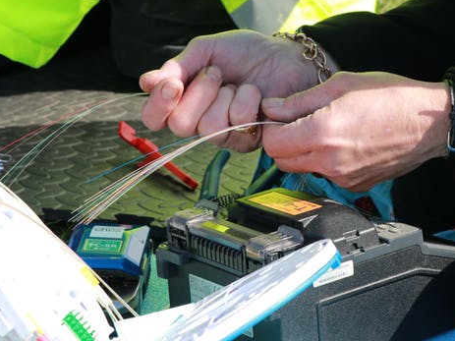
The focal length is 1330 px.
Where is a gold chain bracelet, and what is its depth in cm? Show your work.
Pixel: (310, 53)
Endpoints: (290, 32), (330, 75)
Span in the image = sqrt((330 - 290)**2 + (75 - 32)**2) = 59 px
True span ~ 4.3 cm
Depth = focal length * true span / span in the image = 1330 * 4.3 / 59 = 96.9 cm
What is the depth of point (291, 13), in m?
1.27
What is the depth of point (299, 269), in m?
0.74
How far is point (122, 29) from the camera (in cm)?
143.8
